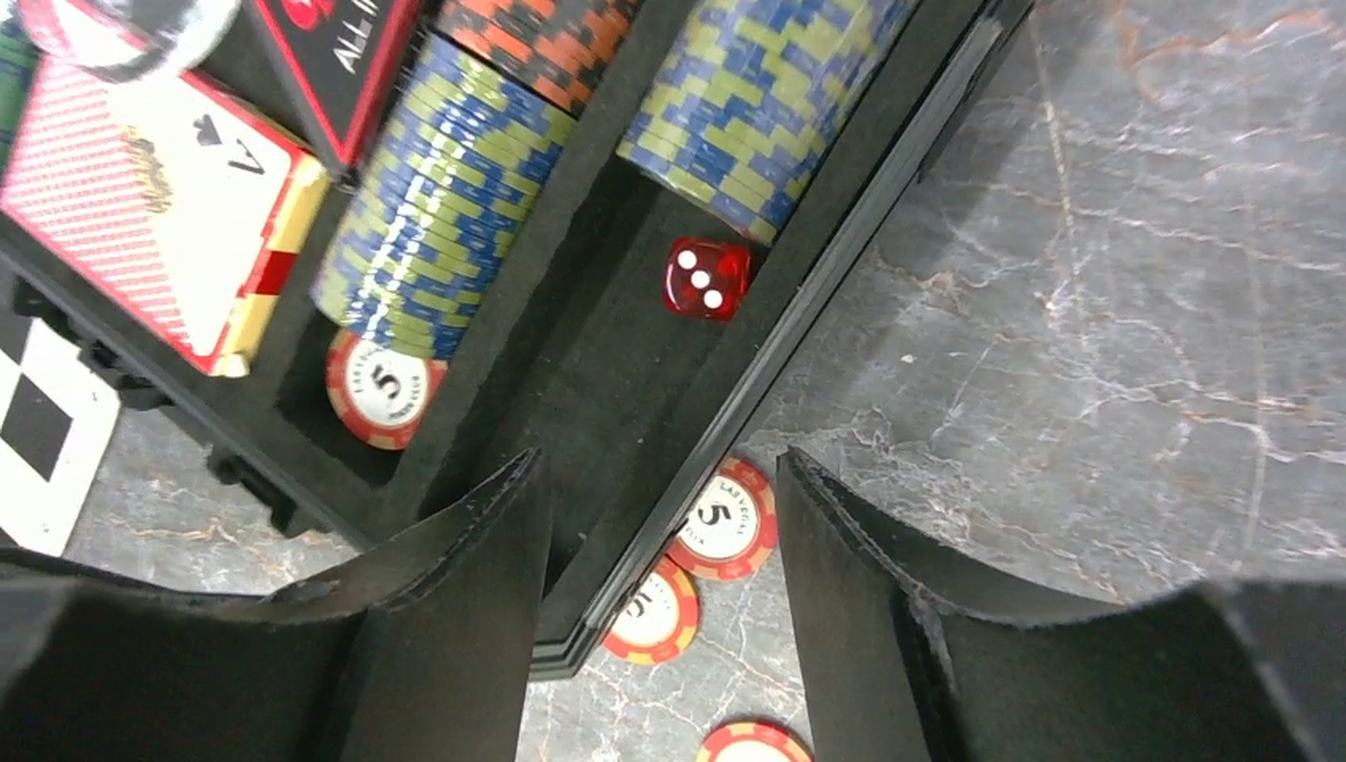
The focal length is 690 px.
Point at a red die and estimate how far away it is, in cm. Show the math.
Position in the image: (708, 265)
Opposite edges: (699, 317), (712, 242)
Apparent size = sqrt((712 - 699)^2 + (317 - 242)^2) = 76 px
True size ≈ 1.8 cm
Depth = focal length * true size / apparent size = 690 * 1.8 / 76 = 16.3 cm
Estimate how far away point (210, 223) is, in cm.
17.5
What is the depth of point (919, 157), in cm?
13.9
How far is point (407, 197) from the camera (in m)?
0.149
